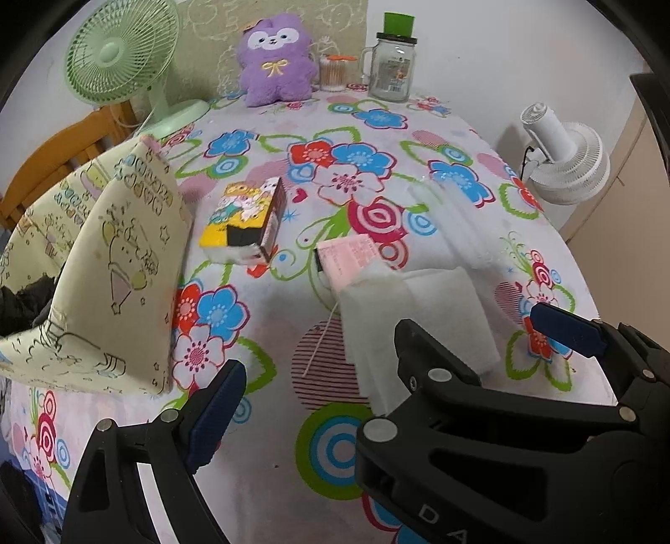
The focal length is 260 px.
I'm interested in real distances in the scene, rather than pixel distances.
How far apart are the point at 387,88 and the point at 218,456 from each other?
55.1cm

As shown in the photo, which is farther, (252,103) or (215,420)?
(252,103)

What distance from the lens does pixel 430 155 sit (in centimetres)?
27.5

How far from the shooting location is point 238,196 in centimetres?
18.6

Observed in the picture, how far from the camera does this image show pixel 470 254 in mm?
195

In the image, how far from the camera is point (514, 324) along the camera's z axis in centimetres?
16.4

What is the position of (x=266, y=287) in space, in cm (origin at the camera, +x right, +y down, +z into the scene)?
(-5.0, -0.3, 17.5)

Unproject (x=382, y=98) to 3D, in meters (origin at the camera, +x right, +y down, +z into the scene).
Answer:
(0.085, -0.365, 0.378)

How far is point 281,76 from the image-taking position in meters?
0.32

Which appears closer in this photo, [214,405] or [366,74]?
[214,405]

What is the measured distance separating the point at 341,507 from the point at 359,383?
0.252ft

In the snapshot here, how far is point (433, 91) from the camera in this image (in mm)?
468

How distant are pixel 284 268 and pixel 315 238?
37 millimetres

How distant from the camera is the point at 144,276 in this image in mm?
118

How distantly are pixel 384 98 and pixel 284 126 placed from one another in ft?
0.72

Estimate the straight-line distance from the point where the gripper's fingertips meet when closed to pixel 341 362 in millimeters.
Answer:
22

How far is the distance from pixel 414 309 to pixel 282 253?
0.341 ft

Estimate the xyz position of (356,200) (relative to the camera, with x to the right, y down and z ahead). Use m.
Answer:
(0.017, -0.083, 0.221)

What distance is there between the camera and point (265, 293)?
17.3 centimetres

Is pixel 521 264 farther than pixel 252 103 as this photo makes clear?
No

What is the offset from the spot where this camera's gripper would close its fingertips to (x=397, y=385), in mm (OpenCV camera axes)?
(32, 15, 1)

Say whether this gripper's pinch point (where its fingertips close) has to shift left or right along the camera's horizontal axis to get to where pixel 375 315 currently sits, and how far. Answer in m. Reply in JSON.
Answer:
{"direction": "right", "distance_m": 0.021}

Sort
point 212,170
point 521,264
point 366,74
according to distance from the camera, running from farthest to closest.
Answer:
1. point 366,74
2. point 212,170
3. point 521,264

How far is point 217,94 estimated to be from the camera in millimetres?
416

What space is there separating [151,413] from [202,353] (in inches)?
2.35

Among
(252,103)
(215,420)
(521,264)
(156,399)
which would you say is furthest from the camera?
(252,103)

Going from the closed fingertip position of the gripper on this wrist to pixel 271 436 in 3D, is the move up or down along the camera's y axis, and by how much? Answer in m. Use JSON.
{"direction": "down", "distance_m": 0.047}
